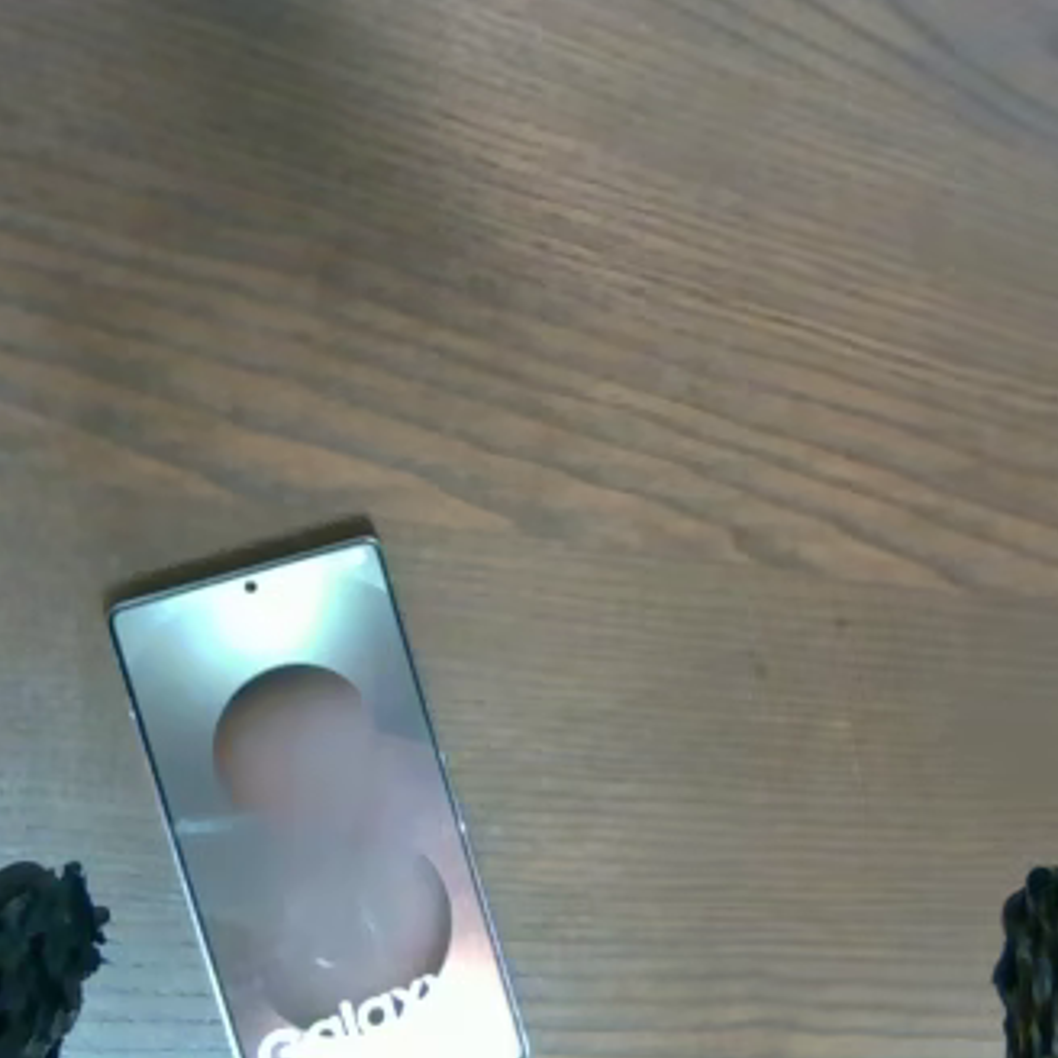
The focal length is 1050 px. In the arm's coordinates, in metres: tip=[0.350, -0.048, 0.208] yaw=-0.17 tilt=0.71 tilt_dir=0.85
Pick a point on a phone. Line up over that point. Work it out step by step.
Phone: pixel (279, 704)
Where the gripper would land: (232, 773)
Error right in the image: about 0.011 m
Error up in the image: about 0.018 m
Image right, in the arm's axes = (cos(yaw), sin(yaw)) = (cos(-0.17), sin(-0.17)) = (0.986, -0.169)
Image up, in the arm's axes = (-sin(yaw), cos(yaw)) = (0.169, 0.986)
Move = error right * image right + error up * image up = 0.011 * (0.986, -0.169) + 0.018 * (0.169, 0.986) = (0.014, 0.016) m
New position = tip + move = (0.350, -0.048) + (0.014, 0.016) = (0.364, -0.032) m
Distance to move = sqrt(0.014^2 + 0.016^2) = 0.021 m
Already lined up (within 0.02 m)? 0.021 >= 0.02, so no
